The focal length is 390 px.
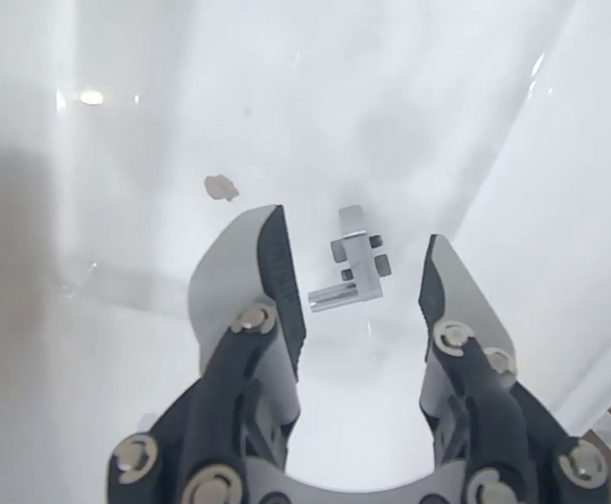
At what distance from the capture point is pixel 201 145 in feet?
0.513

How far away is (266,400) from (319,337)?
0.120 meters

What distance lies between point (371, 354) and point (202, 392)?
0.148 meters

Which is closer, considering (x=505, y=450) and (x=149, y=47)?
(x=505, y=450)

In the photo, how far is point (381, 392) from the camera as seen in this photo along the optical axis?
22.2 cm

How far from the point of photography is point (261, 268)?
0.105m

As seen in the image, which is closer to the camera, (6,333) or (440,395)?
(440,395)

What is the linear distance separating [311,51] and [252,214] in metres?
0.067

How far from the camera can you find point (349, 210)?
169mm

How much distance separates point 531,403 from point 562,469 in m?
0.015

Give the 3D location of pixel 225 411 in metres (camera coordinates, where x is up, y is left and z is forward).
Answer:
(-0.030, 0.015, 0.075)

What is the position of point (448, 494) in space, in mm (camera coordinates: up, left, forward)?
(-39, -23, 60)

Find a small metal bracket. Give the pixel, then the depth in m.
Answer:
(359, 281), 0.166 m

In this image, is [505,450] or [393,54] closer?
[505,450]

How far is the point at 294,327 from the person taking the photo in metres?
0.107

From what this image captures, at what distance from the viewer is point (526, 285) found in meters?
0.172

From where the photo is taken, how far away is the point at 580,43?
13.4 centimetres

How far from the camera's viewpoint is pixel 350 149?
157 millimetres
